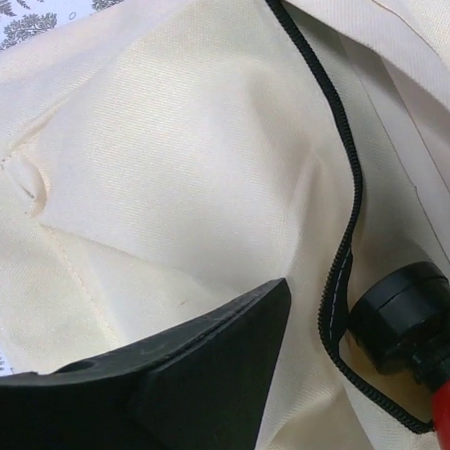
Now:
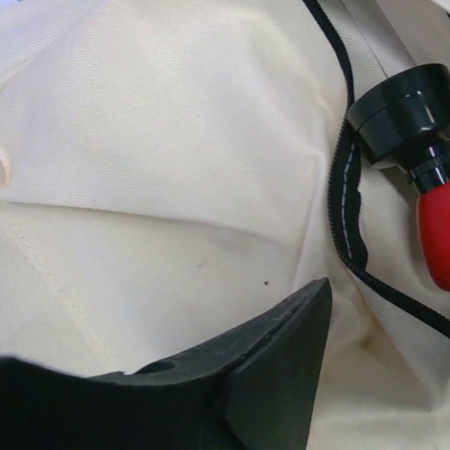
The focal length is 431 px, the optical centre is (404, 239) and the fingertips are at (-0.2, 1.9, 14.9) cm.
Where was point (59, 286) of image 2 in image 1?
[90, 296]
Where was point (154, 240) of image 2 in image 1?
[146, 274]
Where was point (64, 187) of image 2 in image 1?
[84, 218]
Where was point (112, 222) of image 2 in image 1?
[114, 253]
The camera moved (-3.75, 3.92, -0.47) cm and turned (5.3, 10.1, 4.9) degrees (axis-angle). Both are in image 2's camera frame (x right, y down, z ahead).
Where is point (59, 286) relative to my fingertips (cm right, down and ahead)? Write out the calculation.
Match in image 1: (90, 296)
Lens distortion: small
With the camera's turn undone = (90, 296) rotated by (-5.3, -10.1, -4.9) degrees = (-45, 386)
Disparity in x = -45 − 59 = -104 px
Pixels from centre = -45 − 404 = -449 px
Depth = (focal length × move right − pixels from centre × move ahead) / disparity = (431 × (-3.75) − (-449) × (-0.47)) / (-104) = (-1616.25 − 211.03) / (-104) = -1827.28 / (-104) = 17.6 cm
Right of the camera ≈ -14.3 cm
Down from the camera ≈ 2.0 cm
From the fingertips = (right, down, depth) − fingertips = (-14.3, 2.0, 17.6) − (-0.2, 1.9, 14.9) = (-14.1, 0.1, 2.7) cm
If I closed now, would that point be between the fingertips? no
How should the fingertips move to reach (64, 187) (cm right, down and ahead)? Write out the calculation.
Match in image 1: (84, 218)
Lens distortion: small
With the camera's turn undone = (84, 218) rotated by (-5.3, -10.1, -4.9) degrees = (-53, 294)
Disparity in x = -53 − 64 = -117 px
Pixels from centre = -53 − 404 = -457 px
Depth = (focal length × move right − pixels from centre × move ahead) / disparity = (431 × (-3.75) − (-457) × (-0.47)) / (-117) = (-1616.25 − 214.79) / (-117) = -1831.04 / (-117) = 15.6 cm
Right of the camera ≈ -12.5 cm
Down from the camera ≈ -1.9 cm
From the fingertips = (right, down, depth) − fingertips = (-12.5, -1.9, 15.6) − (-0.2, 1.9, 14.9) = (-12.3, -3.8, 0.7) cm
If I closed now, would that point be between the fingertips? no
